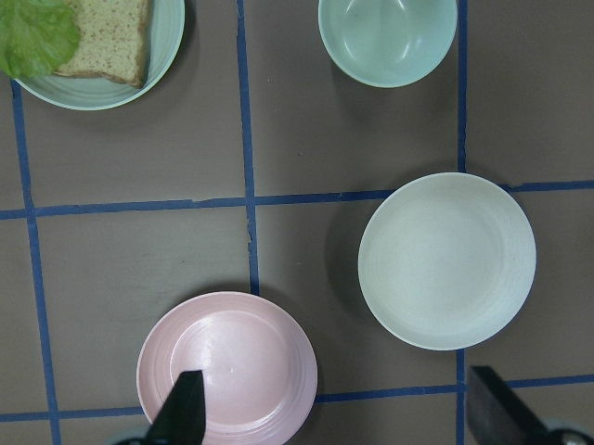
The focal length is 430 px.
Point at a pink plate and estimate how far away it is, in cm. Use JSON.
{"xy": [252, 351], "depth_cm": 51.0}
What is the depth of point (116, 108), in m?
0.470
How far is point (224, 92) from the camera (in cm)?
47.4
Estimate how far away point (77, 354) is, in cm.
50.2
